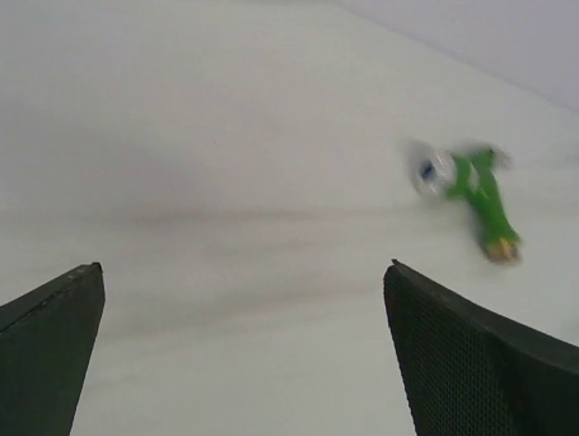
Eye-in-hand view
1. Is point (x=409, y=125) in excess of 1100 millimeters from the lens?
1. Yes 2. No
2
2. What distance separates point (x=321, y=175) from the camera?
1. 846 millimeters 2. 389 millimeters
2
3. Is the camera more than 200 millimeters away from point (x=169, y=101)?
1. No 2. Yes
2
